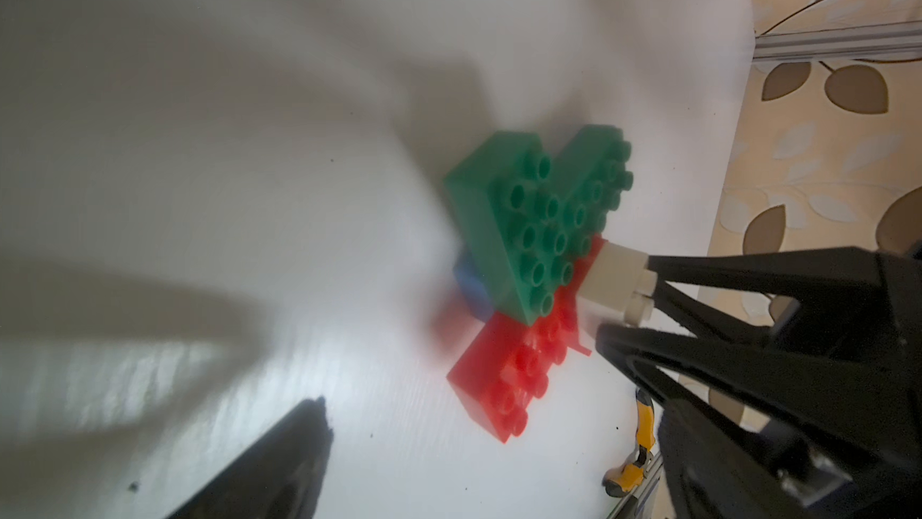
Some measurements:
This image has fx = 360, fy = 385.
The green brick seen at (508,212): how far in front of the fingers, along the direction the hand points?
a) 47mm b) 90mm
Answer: a
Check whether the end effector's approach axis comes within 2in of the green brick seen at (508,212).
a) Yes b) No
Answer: a
